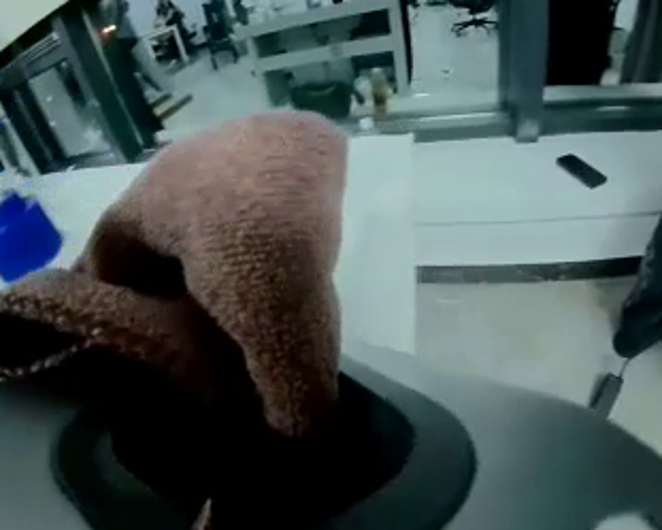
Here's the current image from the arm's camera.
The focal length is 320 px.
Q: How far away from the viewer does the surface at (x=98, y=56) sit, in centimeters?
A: Its depth is about 98.9 centimeters.
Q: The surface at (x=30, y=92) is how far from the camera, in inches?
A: I'd estimate 50.6 inches.
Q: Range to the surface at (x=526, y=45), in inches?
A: Depth: 28.1 inches.
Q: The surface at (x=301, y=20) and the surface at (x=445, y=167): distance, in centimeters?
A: Close to 143.6 centimeters.
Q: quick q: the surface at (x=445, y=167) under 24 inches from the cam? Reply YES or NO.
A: NO
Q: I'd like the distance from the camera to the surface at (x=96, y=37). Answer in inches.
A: 37.2 inches, roughly.
